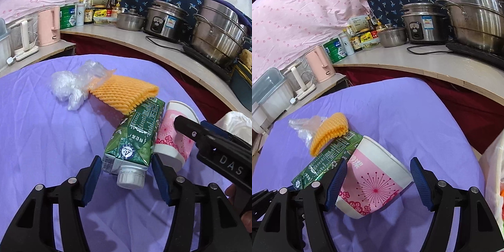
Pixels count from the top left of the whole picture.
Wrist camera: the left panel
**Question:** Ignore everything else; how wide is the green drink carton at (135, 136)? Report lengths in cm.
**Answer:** Roughly 4.3 cm.

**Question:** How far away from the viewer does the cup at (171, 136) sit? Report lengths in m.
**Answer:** Roughly 0.137 m.

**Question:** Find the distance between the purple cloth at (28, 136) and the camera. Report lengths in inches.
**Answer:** Roughly 5.7 in.

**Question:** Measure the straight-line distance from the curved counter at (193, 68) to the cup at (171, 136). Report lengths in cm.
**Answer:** Roughly 36.7 cm.

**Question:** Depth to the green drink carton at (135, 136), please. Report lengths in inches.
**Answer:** Roughly 4.6 in.

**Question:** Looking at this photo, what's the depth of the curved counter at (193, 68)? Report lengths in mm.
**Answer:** Roughly 352 mm.

